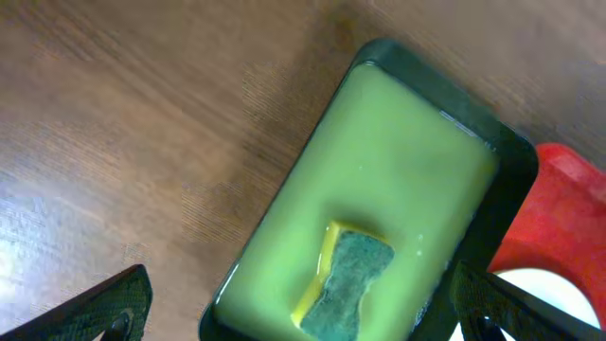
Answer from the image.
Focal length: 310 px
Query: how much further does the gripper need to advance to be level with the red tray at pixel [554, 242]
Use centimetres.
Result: about 18.0 cm
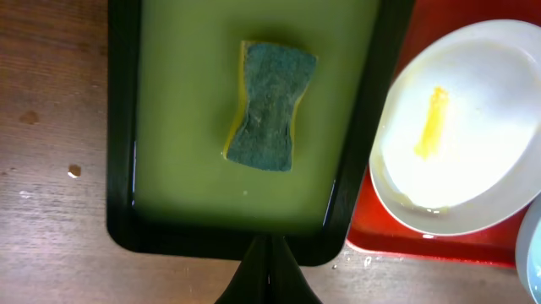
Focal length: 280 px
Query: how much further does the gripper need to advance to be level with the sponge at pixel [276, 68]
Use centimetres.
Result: about 12.7 cm
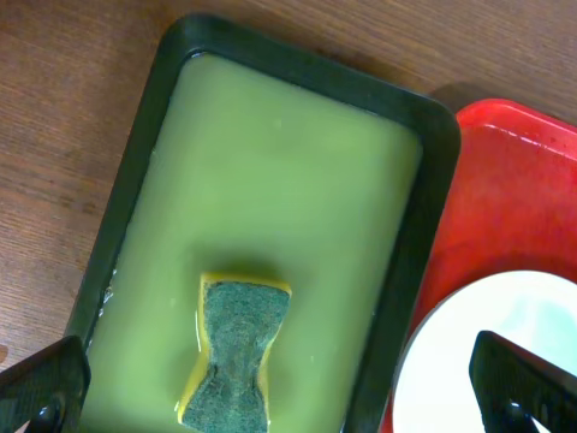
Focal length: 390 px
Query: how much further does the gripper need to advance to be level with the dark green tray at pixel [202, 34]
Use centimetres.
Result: about 18.5 cm
